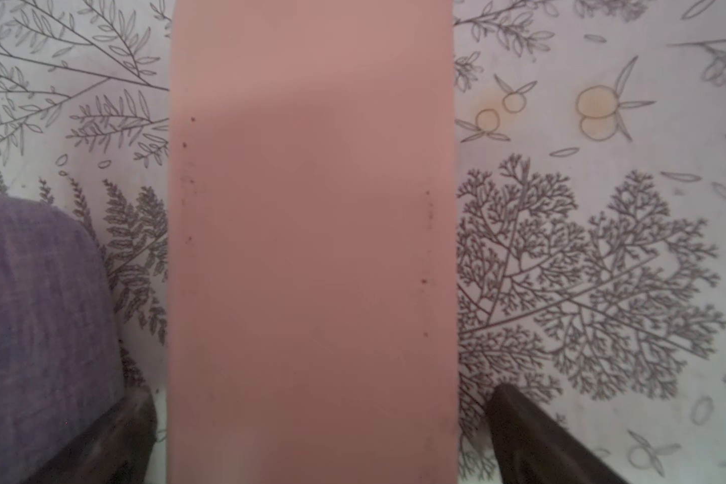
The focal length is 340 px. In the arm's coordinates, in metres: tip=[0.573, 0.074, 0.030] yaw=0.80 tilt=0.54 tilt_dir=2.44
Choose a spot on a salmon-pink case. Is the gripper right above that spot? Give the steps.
Salmon-pink case: at (313, 233)
Going straight down, the gripper lands at: (323, 387)
Offset right in the image ≈ -0.002 m
Offset up in the image ≈ 0.045 m
Image right, in the arm's axes = (cos(yaw), sin(yaw)) = (cos(0.80), sin(0.80)) = (0.697, 0.717)
Image up, in the arm's axes = (-sin(yaw), cos(yaw)) = (-0.717, 0.697)
Move = offset right × image right + offset up × image up = -0.002 × (0.697, 0.717) + 0.045 × (-0.717, 0.697) = (-0.034, 0.030) m
Goal = tip + move = (0.573, 0.074) + (-0.034, 0.030) = (0.539, 0.104) m
Length of the move = √((-0.034)² + 0.030²) = 0.045 m
Lined up (within 0.02 m)? 0.045 ≥ 0.02, so no
